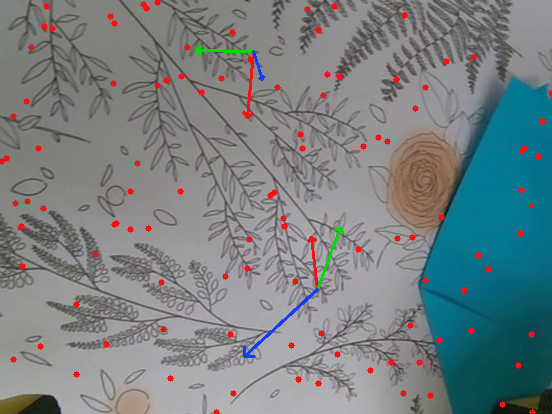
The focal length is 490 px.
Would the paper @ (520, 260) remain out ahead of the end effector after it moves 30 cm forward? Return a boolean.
false

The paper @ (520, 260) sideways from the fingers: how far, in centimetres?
10.6 cm right

